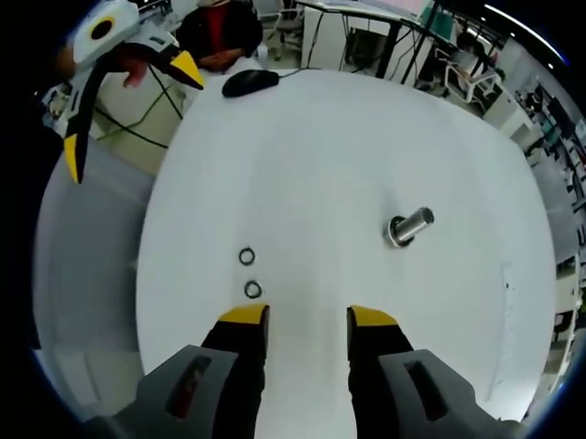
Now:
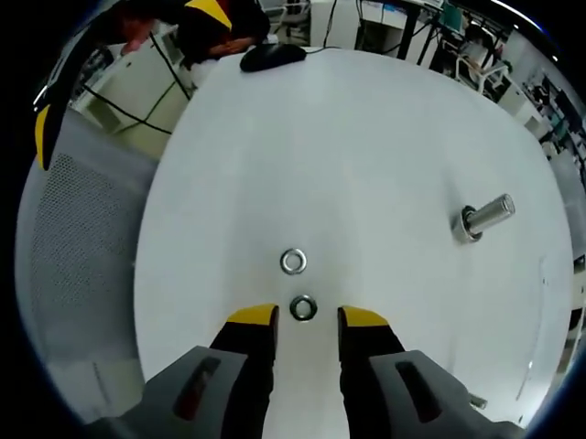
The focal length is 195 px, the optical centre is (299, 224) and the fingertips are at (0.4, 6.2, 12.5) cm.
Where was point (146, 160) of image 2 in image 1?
[144, 175]
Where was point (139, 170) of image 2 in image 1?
[139, 184]
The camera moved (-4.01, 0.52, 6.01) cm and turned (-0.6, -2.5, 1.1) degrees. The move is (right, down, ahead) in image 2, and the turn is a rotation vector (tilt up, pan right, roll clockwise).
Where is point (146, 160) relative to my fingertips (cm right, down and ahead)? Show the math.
In image 1: (144, 175)
Lens distortion: too large to triangulate
Depth by eye ≈ 17.0 cm
Right of the camera ≈ -18.5 cm
Down from the camera ≈ -7.7 cm
From the fingertips = (right, down, depth) - fingertips = (-18.5, -7.7, 17.0) - (0.4, 6.2, 12.5) = (-18.9, -13.9, 4.5) cm
Between the fingers? no
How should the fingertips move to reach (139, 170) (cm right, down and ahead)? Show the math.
In image 1: (139, 184)
Lens distortion: too large to triangulate
Depth by eye ≈ 16.3 cm
Right of the camera ≈ -18.7 cm
Down from the camera ≈ -6.3 cm
From the fingertips = (right, down, depth) - fingertips = (-18.7, -6.3, 16.3) - (0.4, 6.2, 12.5) = (-19.1, -12.5, 3.8) cm
Between the fingers? no
